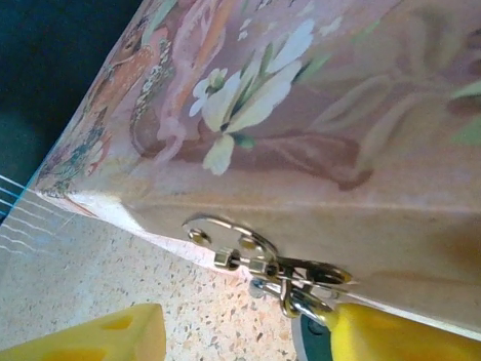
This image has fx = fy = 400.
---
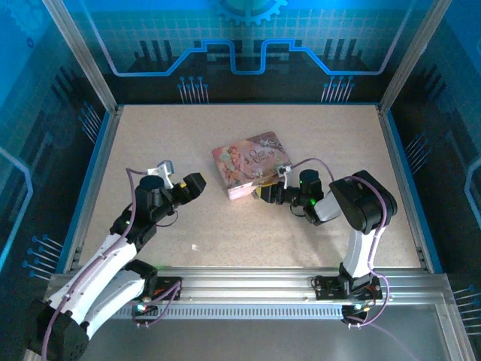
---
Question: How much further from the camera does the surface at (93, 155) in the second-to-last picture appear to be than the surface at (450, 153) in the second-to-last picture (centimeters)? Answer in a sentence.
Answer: Taking the surface at (450, 153) in the second-to-last picture as the reference, the surface at (93, 155) in the second-to-last picture is farther away by 8.2 centimetres.

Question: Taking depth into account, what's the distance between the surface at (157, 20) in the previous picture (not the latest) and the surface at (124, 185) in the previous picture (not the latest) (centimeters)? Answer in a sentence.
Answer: distance from the surface at (157, 20) in the previous picture (not the latest) to the surface at (124, 185) in the previous picture (not the latest) is roughly 7.5 centimetres

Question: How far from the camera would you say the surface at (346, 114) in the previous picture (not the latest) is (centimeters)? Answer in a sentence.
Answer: Along the camera's viewing axis, the surface at (346, 114) in the previous picture (not the latest) is 5.8 centimetres out.

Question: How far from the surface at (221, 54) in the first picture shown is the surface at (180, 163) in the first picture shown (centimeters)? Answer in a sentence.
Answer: Taking depth into account, the surface at (180, 163) in the first picture shown and the surface at (221, 54) in the first picture shown are 2.9 centimetres apart.

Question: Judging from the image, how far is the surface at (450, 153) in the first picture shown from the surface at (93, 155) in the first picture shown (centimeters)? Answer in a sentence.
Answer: The distance separating the surface at (450, 153) in the first picture shown and the surface at (93, 155) in the first picture shown is roughly 10.8 centimetres.

